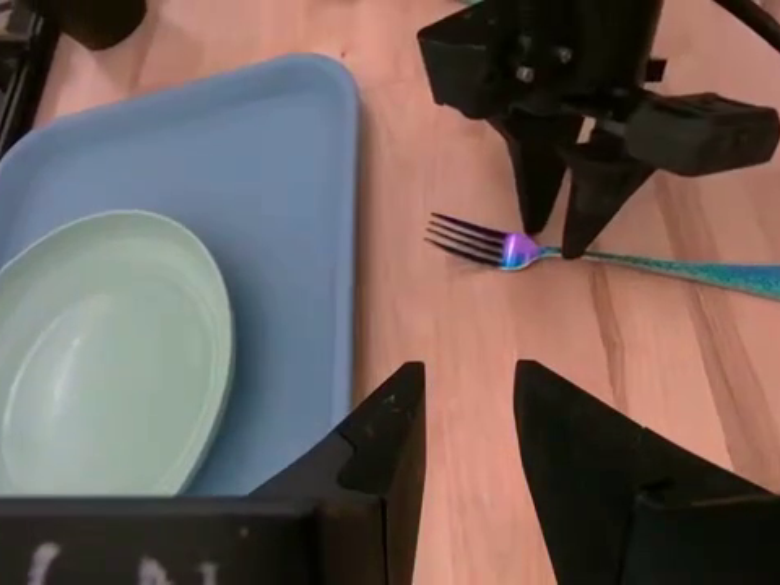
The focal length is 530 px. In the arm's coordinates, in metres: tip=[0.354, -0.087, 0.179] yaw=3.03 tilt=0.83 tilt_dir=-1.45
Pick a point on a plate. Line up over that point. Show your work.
Plate: at (69, 407)
Spot straight below the gripper: (531, 486)
Gap right in the image: about -0.320 m
Gap up in the image: about 0.062 m
Image right, in the arm's axes = (cos(yaw), sin(yaw)) = (cos(3.03), sin(3.03)) = (-0.994, 0.111)
Image up, in the arm's axes = (-sin(yaw), cos(yaw)) = (-0.111, -0.994)
Move = gap right * image right + gap up * image up = -0.320 * (-0.994, 0.111) + 0.062 * (-0.111, -0.994) = (0.311, -0.097) m
New position = tip + move = (0.354, -0.087) + (0.311, -0.097) = (0.665, -0.184) m
Distance to move = sqrt(0.311^2 + (-0.097)^2) = 0.326 m
Lined up before moving (within 0.02 m)? 0.326 >= 0.02, so no
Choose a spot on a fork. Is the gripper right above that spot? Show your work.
Fork: at (494, 249)
Spot straight below the gripper: (531, 486)
Gap right in the image: about -0.009 m
Gap up in the image: about 0.138 m
Image right, in the arm's axes = (cos(yaw), sin(yaw)) = (cos(3.03), sin(3.03)) = (-0.994, 0.111)
Image up, in the arm's axes = (-sin(yaw), cos(yaw)) = (-0.111, -0.994)
Move = gap right * image right + gap up * image up = -0.009 * (-0.994, 0.111) + 0.138 * (-0.111, -0.994) = (-0.006, -0.138) m
New position = tip + move = (0.354, -0.087) + (-0.006, -0.138) = (0.348, -0.225) m
Distance to move = sqrt((-0.006)^2 + (-0.138)^2) = 0.138 m
Lined up (within 0.02 m)? 0.138 >= 0.02, so no
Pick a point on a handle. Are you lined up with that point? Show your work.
Handle: at (772, 281)
Spot straight below the gripper: (531, 486)
Gap right in the image: about 0.134 m
Gap up in the image: about 0.096 m
Image right, in the arm's axes = (cos(yaw), sin(yaw)) = (cos(3.03), sin(3.03)) = (-0.994, 0.111)
Image up, in the arm's axes = (-sin(yaw), cos(yaw)) = (-0.111, -0.994)
Move = gap right * image right + gap up * image up = 0.134 * (-0.994, 0.111) + 0.096 * (-0.111, -0.994) = (-0.144, -0.081) m
New position = tip + move = (0.354, -0.087) + (-0.144, -0.081) = (0.210, -0.168) m
Distance to move = sqrt((-0.144)^2 + (-0.081)^2) = 0.165 m
Lined up (within 0.02 m)? 0.165 >= 0.02, so no
